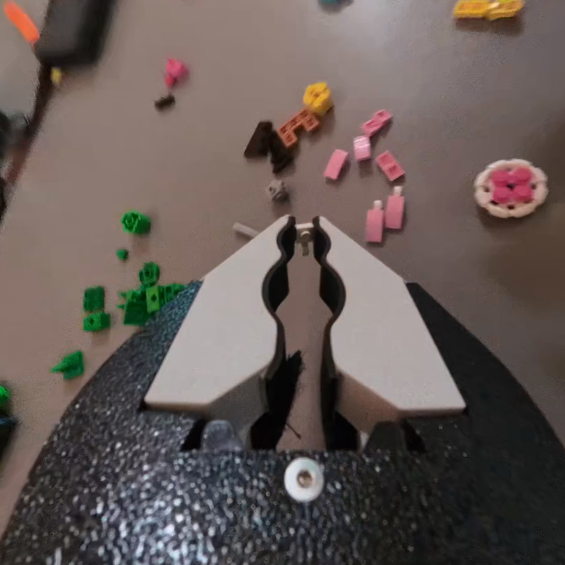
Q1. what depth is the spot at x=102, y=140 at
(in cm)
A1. About 27.1 centimetres.

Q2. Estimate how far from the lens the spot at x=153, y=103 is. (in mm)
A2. About 254 millimetres.

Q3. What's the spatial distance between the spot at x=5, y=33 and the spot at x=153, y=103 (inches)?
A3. About 10.8 inches.

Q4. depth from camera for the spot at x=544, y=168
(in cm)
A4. About 14.2 centimetres.

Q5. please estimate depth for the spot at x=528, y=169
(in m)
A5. About 0.138 metres.

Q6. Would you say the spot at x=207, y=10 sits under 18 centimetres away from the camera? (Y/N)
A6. N.

